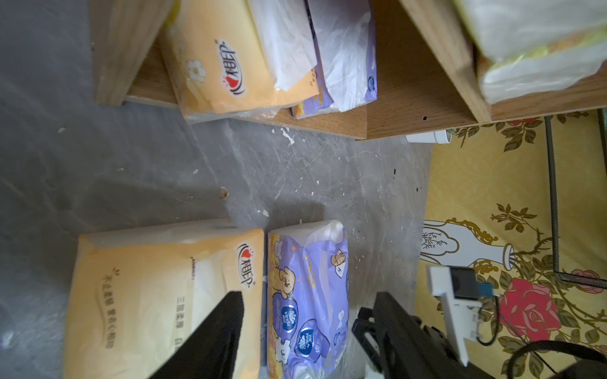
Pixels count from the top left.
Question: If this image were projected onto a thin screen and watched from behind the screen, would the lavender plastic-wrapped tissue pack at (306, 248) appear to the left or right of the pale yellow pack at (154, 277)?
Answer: left

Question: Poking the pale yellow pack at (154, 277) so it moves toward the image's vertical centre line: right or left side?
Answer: left

